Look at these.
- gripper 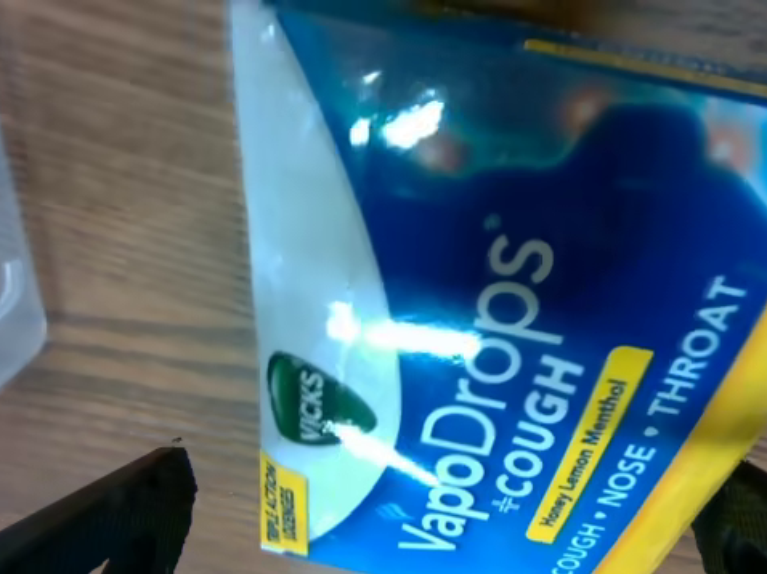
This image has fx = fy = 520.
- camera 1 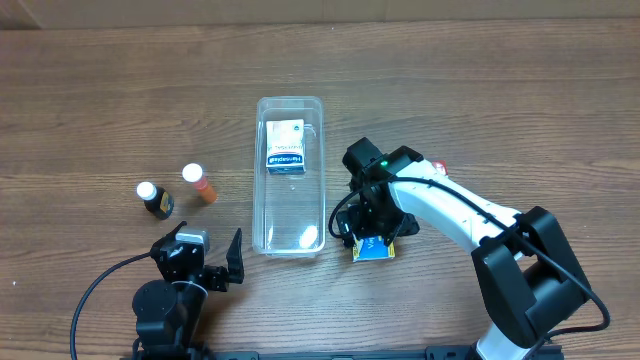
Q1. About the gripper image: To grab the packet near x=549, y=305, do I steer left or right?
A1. Right.

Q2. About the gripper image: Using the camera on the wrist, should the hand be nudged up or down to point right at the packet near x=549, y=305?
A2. Up.

